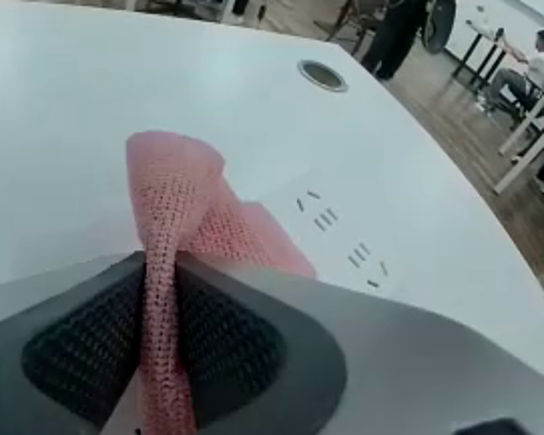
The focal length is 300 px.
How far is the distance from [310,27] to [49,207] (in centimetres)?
341.0

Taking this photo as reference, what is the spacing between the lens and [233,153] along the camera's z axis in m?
0.226

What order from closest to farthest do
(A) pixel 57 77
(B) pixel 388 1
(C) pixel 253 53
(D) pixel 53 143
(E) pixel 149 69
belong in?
(D) pixel 53 143 < (A) pixel 57 77 < (E) pixel 149 69 < (C) pixel 253 53 < (B) pixel 388 1

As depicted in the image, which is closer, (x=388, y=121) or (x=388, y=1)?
(x=388, y=121)

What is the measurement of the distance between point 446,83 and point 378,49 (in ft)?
6.351

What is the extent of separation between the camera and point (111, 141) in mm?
181

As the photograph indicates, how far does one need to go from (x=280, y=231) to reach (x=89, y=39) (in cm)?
25.5

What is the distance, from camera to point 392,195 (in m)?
0.278

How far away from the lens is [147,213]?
4.59 inches

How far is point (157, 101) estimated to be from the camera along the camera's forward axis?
0.220 metres

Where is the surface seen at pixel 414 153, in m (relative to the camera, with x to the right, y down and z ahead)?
(0.157, -0.061, 0.339)

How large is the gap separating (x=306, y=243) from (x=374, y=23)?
272.5 cm

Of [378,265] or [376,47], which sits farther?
[376,47]

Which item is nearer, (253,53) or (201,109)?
(201,109)

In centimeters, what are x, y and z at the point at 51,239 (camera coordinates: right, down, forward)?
(-10.8, 1.8, 13.4)

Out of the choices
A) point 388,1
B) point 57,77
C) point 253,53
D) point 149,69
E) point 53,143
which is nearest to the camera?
point 53,143

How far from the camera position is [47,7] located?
0.220 m

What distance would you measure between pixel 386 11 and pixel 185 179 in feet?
8.223

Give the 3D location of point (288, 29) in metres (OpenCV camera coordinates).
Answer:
(0.248, -1.745, 2.623)

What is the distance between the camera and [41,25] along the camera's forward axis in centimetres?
20.3

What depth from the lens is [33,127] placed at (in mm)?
156

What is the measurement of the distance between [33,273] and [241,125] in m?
0.186

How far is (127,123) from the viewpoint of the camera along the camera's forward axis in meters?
0.195
